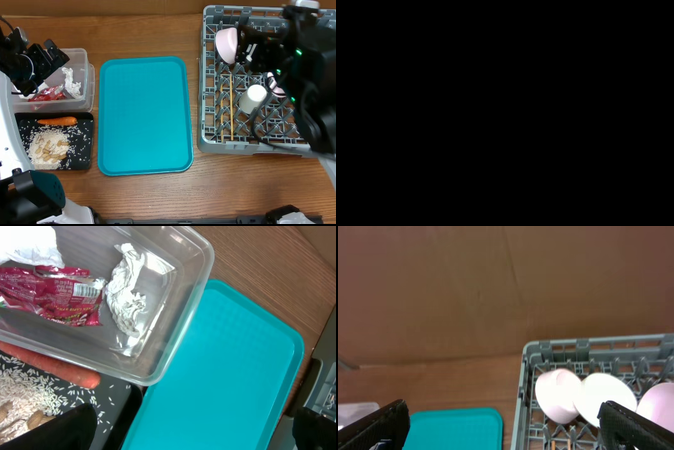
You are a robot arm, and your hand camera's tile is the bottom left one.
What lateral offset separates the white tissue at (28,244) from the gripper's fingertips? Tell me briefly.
Maybe 19.1cm left.
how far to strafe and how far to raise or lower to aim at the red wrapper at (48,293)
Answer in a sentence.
Adjust 18.2cm left and 1.4cm up.
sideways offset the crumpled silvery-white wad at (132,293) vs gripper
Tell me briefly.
About 8.8cm left.
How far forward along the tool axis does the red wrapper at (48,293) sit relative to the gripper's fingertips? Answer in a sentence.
That'd be 18.3cm.
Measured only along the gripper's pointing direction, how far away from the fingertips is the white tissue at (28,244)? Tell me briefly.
Around 18.9cm forward.
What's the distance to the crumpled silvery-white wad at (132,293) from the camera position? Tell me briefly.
Close to 28.9cm.
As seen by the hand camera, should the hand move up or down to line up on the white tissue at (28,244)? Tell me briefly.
Should be up.
